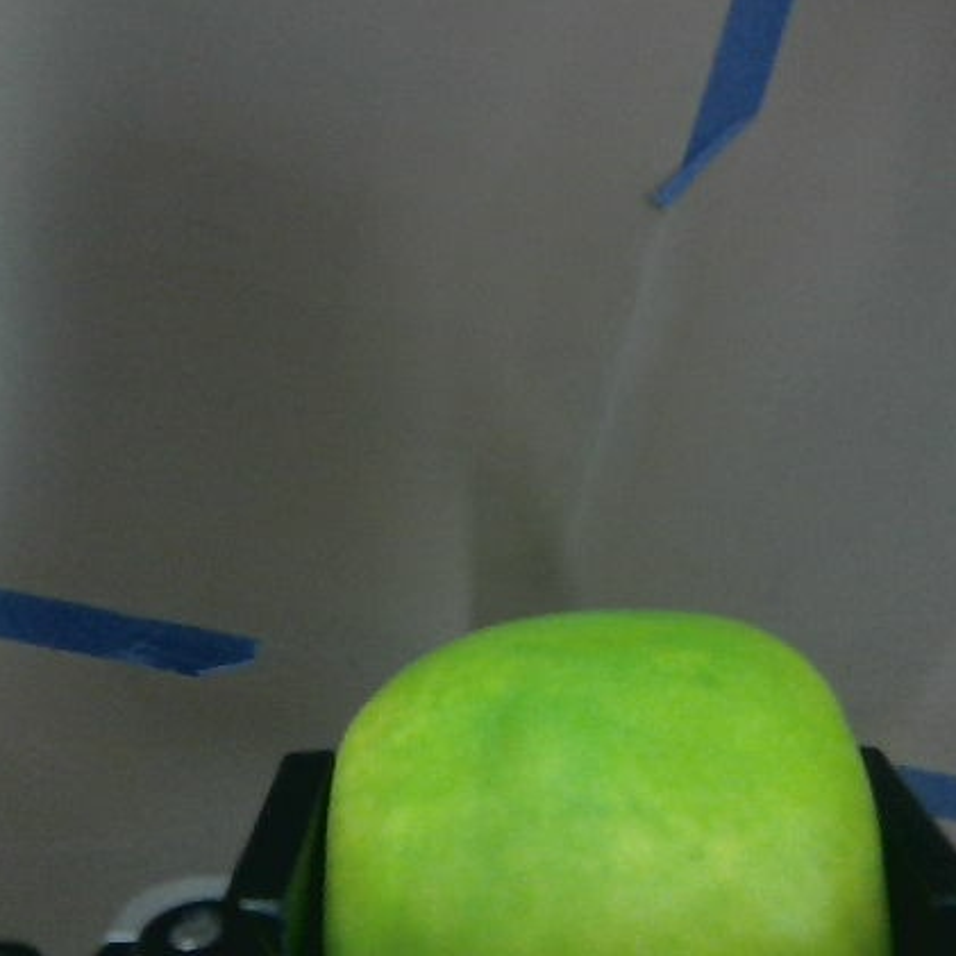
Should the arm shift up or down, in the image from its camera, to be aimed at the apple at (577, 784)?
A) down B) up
B
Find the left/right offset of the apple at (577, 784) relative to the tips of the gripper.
Left by 0.2 cm
